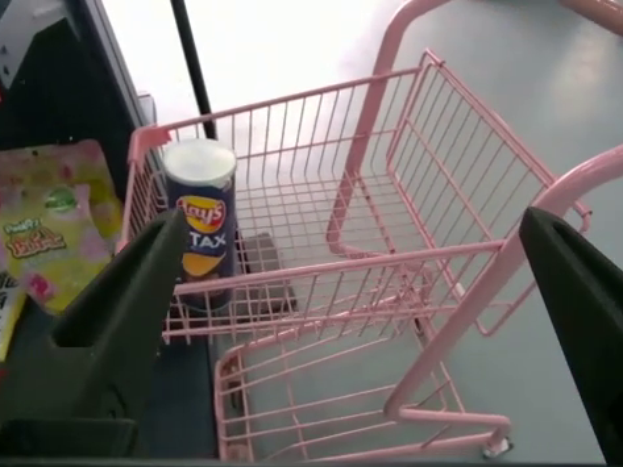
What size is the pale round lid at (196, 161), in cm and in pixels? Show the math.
True span ≈ 6.7 cm
Opposite edges: (162, 160), (236, 163)
Apparent span = √((236 - 162)² + (163 - 160)²) = 74 px
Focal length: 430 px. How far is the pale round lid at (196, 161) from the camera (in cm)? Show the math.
Distance = focal length × true span / apparent span = 430 × 6.7 / 74 = 38.9 cm
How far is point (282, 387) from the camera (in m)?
1.022
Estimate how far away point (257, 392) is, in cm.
100.2
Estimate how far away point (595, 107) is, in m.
2.073
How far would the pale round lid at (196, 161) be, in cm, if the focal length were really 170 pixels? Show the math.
Distance = focal length × true span / apparent span = 170 × 6.7 / 74 = 15.4 cm
